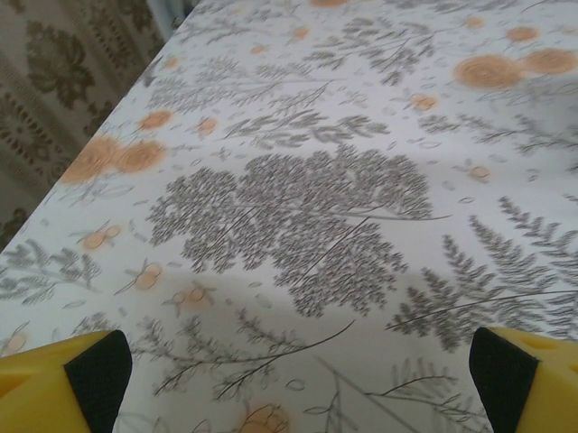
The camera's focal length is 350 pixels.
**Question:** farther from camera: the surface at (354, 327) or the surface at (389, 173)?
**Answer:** The surface at (389, 173)

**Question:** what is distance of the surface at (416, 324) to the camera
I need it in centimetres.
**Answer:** Roughly 14 centimetres

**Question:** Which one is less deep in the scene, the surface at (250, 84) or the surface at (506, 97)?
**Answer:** The surface at (506, 97)

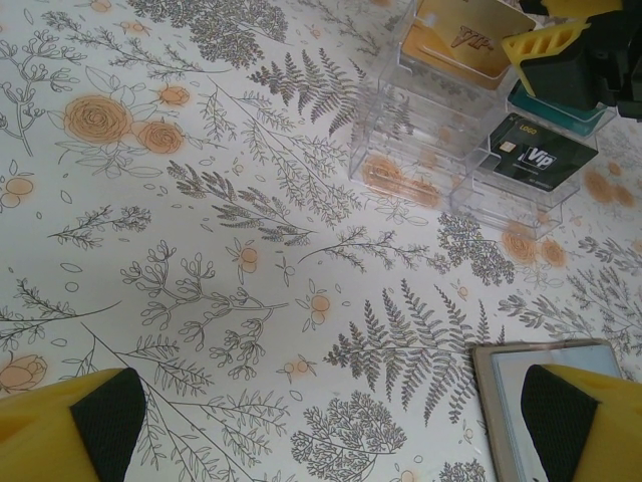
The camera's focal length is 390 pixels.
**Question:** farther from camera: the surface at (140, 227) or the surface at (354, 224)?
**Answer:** The surface at (354, 224)

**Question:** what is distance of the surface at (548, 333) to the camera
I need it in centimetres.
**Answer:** Roughly 33 centimetres

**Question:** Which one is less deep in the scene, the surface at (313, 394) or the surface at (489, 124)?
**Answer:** The surface at (313, 394)

